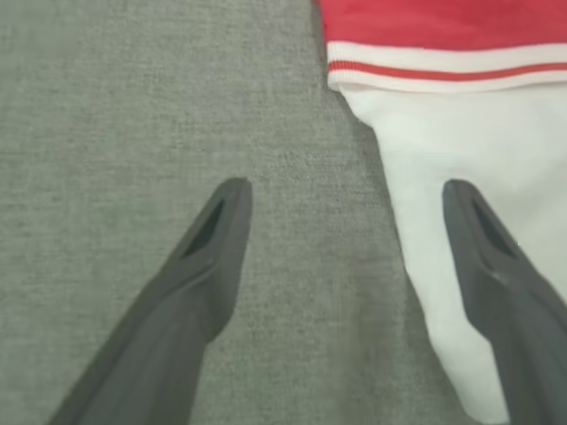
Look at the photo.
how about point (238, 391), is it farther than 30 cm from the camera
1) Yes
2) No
2
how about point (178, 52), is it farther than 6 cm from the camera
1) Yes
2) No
1
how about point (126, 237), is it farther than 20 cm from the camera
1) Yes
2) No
2
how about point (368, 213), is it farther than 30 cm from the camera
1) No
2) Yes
1
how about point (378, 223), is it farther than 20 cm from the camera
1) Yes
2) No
2
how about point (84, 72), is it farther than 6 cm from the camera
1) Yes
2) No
1
